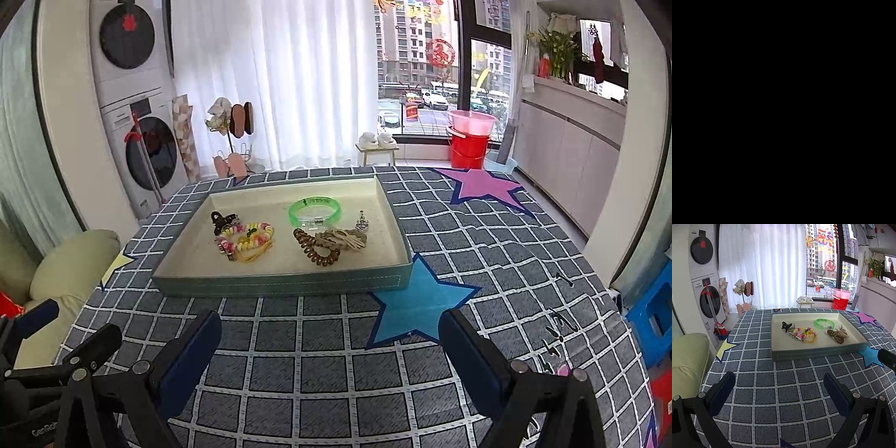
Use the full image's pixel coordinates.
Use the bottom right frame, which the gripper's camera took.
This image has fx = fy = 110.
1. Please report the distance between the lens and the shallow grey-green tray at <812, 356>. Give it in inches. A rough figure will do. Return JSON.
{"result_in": 10}
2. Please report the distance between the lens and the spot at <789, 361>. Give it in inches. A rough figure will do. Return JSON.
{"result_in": 10}
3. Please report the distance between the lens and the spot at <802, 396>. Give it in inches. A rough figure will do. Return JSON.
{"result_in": 7}
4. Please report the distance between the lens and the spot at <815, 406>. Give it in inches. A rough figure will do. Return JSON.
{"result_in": 6}
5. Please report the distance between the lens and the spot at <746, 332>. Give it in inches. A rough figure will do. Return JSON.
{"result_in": 14}
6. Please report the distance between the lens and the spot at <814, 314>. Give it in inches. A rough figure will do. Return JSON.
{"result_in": 16}
